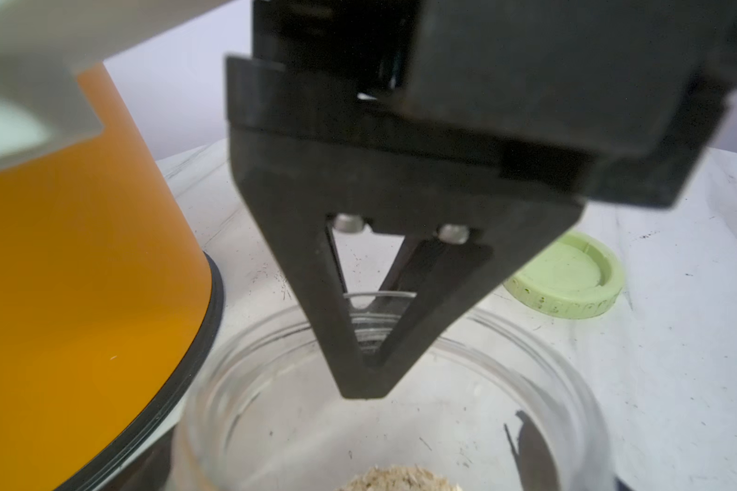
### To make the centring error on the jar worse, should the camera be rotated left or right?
left

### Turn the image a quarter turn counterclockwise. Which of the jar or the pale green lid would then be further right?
the jar

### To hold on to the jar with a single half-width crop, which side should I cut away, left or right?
left

